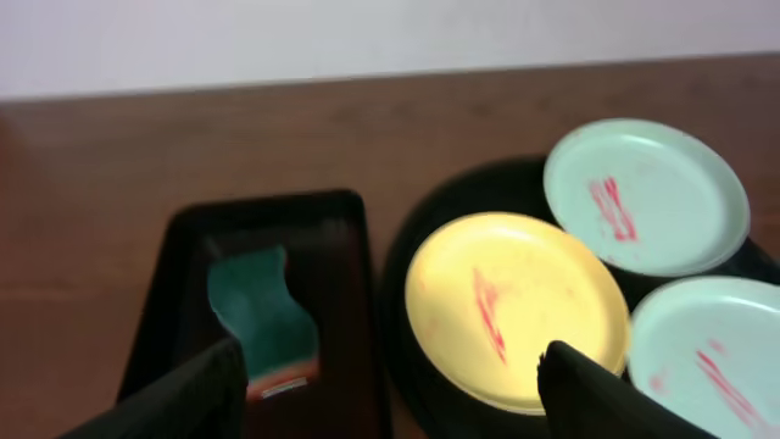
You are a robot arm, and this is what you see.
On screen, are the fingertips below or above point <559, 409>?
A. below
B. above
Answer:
B
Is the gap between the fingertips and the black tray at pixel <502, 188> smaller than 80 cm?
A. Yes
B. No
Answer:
A
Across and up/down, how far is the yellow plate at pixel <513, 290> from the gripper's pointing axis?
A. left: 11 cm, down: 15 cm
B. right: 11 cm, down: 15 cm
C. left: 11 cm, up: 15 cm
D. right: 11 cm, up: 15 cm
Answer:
B
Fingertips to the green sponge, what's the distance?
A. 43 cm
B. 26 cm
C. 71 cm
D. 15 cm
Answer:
B
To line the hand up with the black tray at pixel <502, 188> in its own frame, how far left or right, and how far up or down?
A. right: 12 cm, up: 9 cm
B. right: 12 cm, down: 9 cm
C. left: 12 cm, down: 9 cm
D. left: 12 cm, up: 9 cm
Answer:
B
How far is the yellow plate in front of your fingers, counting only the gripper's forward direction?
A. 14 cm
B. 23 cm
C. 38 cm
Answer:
B
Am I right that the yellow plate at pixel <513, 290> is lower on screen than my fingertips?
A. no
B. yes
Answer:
A
